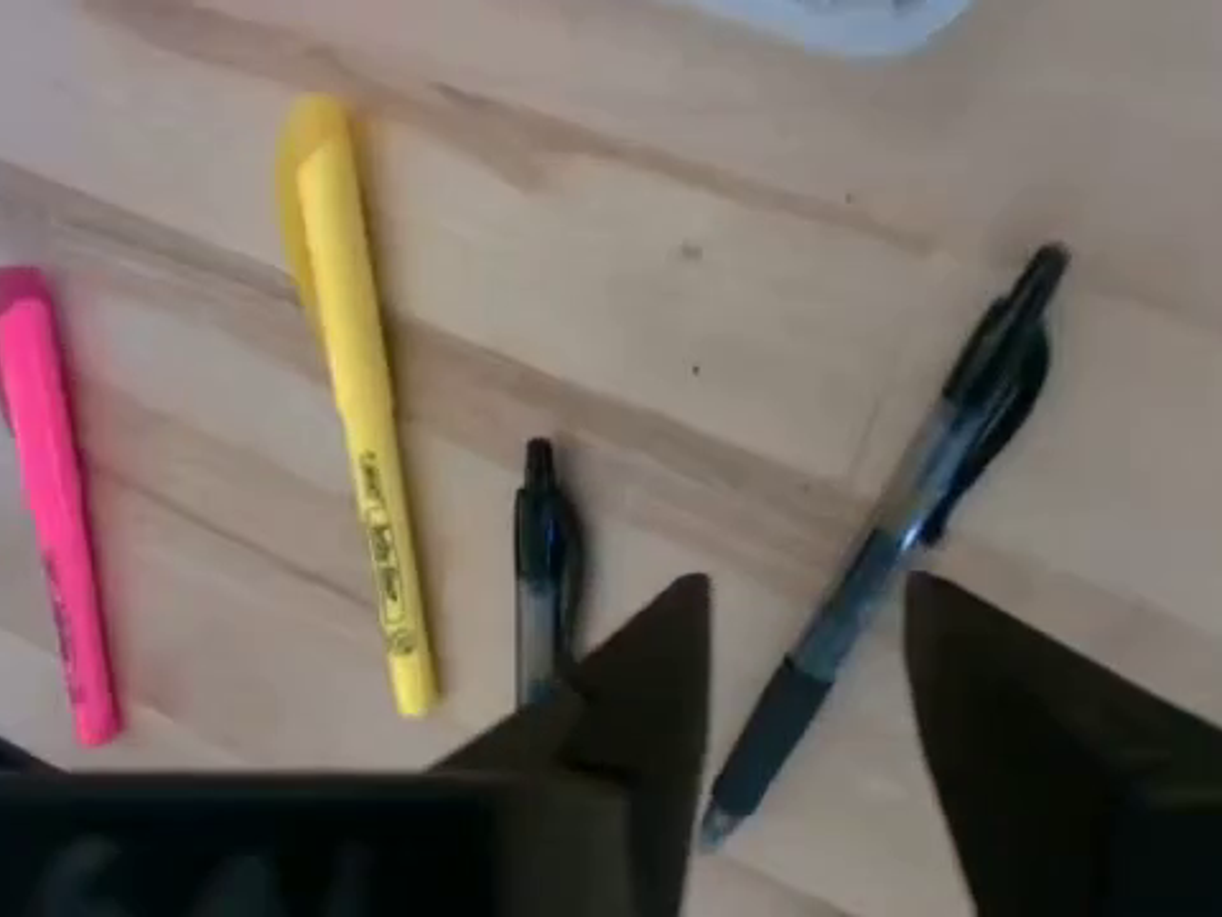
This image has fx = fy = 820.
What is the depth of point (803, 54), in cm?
13.7
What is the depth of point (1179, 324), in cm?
13.0
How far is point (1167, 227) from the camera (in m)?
0.127
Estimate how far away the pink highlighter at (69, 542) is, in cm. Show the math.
Physical size ≈ 13.9 cm
Endpoints: (9, 264), (112, 740)
Size in the image = √((112 - 9)² + (740 - 264)²) = 487 px
Distance from the camera = focal length × physical size / size in the image = 820 × 13.9 / 487 = 23.4 cm
